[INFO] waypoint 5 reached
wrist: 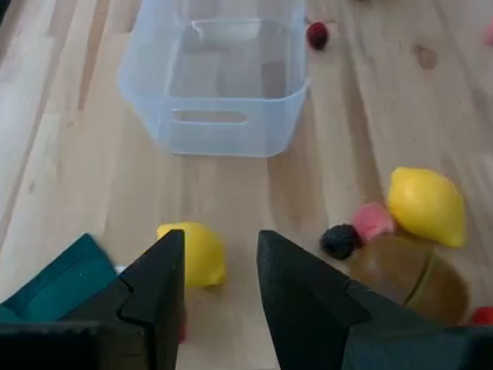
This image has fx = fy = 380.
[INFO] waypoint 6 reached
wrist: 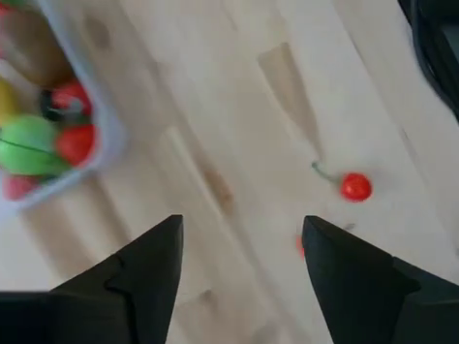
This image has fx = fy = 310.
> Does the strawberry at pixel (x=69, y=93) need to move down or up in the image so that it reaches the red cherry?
Down.
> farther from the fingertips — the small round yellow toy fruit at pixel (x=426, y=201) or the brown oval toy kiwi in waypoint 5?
The small round yellow toy fruit.
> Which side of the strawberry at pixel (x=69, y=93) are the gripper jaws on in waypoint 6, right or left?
Right.
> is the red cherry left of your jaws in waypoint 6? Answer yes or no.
No.
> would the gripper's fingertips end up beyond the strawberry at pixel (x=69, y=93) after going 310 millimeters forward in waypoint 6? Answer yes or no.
Yes.
